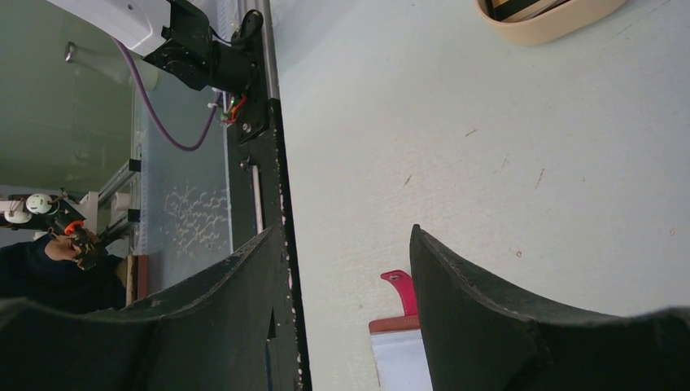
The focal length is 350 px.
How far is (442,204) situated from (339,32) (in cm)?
25.0

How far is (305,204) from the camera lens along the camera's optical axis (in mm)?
425

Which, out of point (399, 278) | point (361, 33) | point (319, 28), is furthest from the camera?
point (319, 28)

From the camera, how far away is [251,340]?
10.2 cm

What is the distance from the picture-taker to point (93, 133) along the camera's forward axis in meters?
1.561

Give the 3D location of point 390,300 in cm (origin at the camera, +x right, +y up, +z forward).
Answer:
(4.0, -9.9, 33.0)

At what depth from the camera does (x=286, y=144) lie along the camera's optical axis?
465 mm

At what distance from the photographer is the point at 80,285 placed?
3.163 feet

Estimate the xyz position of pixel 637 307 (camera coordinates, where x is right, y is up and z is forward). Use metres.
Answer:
(0.176, -0.068, 0.211)

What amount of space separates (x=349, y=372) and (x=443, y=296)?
0.969 feet

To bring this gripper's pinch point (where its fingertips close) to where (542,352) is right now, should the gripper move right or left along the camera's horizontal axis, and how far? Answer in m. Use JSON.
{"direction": "right", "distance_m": 0.029}

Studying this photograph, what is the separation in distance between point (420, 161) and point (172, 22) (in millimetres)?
330

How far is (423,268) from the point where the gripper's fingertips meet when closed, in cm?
4.0

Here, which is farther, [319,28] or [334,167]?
[319,28]

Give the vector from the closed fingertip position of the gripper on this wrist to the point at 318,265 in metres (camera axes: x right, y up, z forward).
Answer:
(-0.032, -0.062, 0.249)

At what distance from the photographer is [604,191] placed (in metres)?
0.228

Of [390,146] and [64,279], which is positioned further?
[64,279]

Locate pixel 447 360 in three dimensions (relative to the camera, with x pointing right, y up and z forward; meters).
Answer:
(0.027, -0.044, 0.094)

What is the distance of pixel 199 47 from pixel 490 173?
372 mm

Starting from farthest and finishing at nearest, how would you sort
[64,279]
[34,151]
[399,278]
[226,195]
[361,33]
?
1. [34,151]
2. [64,279]
3. [226,195]
4. [361,33]
5. [399,278]

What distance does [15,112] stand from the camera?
135.2 cm

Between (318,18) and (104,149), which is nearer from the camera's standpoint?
(318,18)

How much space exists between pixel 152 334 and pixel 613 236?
262mm

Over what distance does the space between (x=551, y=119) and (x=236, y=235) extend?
0.420m

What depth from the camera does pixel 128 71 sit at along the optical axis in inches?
30.39

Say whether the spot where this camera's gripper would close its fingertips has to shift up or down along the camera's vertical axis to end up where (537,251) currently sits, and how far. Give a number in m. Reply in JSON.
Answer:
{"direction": "down", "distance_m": 0.023}

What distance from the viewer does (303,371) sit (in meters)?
0.395
